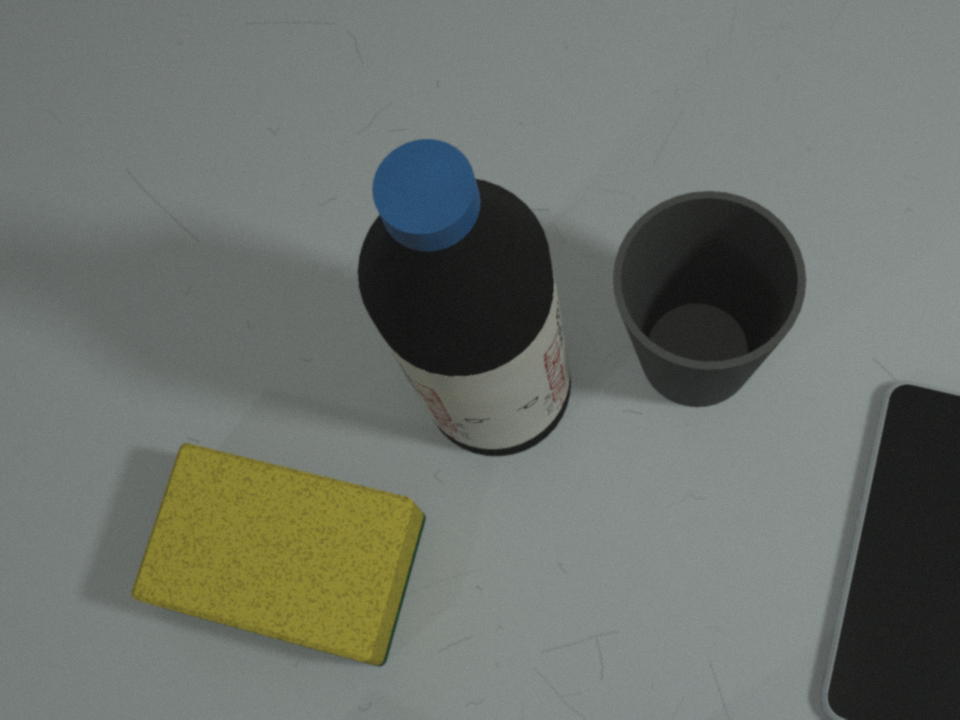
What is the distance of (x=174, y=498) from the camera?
20.60 inches

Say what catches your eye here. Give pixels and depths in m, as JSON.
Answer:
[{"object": "cup", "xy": [707, 293], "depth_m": 0.545}]

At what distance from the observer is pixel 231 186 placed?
0.604 metres

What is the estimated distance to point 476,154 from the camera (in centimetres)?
59.4

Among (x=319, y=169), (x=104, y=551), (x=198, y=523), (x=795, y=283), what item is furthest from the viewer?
(x=319, y=169)

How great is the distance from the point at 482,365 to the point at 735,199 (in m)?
0.124

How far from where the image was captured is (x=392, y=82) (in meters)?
0.610

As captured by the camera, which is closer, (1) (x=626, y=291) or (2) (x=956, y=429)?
(1) (x=626, y=291)

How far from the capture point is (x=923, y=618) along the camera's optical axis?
501mm

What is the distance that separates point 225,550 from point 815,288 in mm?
278

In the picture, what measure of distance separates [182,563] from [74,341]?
13.7cm

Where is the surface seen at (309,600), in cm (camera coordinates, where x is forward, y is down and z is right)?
(50.4, 9.7, -6.8)

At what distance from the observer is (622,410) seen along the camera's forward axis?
1.801 feet

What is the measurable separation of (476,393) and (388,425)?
116 mm

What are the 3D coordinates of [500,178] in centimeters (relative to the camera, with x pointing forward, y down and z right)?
(58.8, -8.5, 1.0)

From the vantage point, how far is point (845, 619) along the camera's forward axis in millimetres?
504

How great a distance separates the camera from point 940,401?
52.6 centimetres

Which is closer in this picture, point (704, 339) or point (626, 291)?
point (626, 291)
